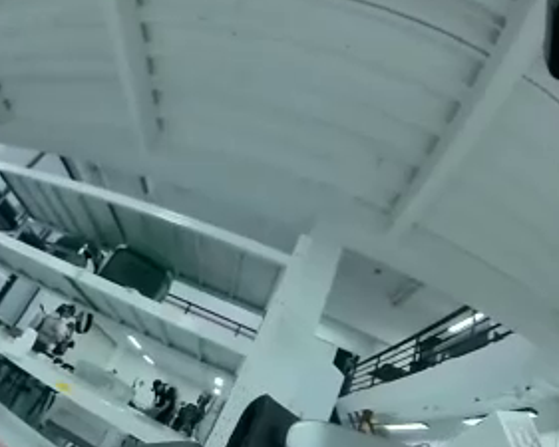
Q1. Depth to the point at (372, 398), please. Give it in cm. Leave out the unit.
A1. 524.9

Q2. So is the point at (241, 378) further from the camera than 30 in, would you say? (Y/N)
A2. Y.

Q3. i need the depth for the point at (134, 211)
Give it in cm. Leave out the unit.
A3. 133.4

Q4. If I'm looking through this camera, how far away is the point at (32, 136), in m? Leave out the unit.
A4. 2.494

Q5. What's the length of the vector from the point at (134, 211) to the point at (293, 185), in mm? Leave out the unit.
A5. 1330

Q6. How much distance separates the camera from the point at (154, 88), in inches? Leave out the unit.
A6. 83.1

